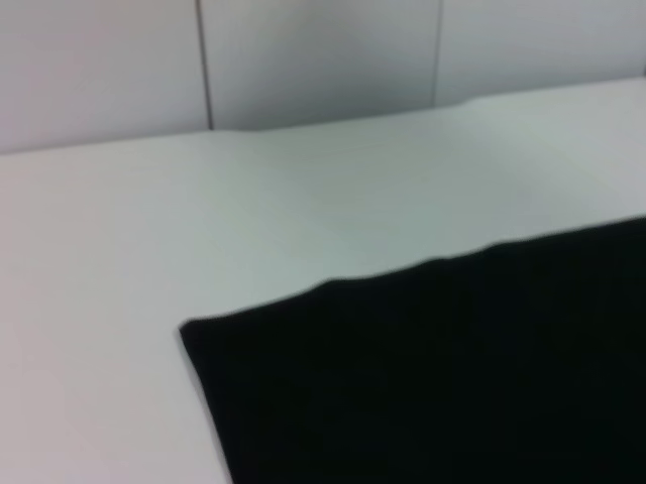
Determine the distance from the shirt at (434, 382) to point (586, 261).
Approximately 211 mm.

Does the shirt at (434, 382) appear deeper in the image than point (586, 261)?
No.

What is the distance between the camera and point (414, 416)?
Approximately 371 mm.

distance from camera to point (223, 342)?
Approximately 429 mm.

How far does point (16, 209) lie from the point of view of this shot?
Approximately 619 mm.

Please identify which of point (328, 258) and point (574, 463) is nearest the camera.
Point (574, 463).

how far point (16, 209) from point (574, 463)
Approximately 543 mm.

